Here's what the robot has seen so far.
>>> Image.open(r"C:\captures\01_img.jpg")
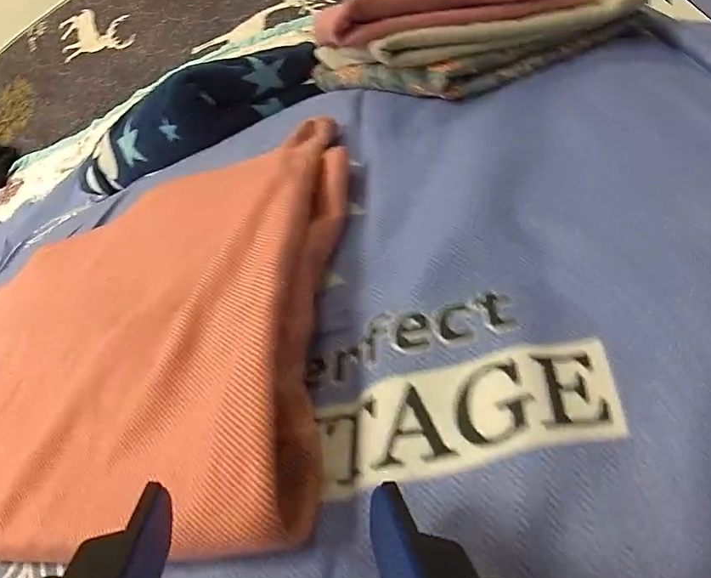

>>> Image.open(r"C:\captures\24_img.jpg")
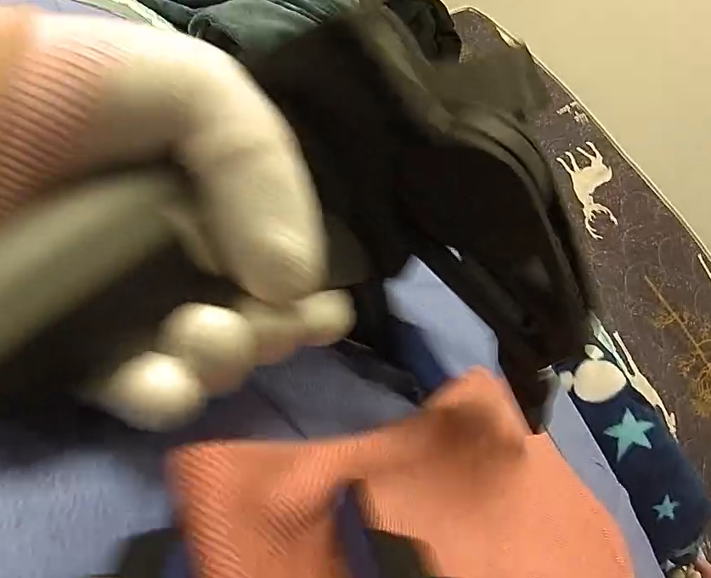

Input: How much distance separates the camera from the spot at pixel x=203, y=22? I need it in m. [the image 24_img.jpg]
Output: Looks like 0.746 m.
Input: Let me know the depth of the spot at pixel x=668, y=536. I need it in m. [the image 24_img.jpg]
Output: 0.408 m or so.
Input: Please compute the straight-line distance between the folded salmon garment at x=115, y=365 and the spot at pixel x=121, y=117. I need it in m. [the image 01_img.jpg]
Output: Somewhere around 0.437 m.
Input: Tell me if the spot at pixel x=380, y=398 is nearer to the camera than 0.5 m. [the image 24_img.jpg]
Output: Yep
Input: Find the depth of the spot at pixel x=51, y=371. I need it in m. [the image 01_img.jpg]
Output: About 0.238 m from the camera.
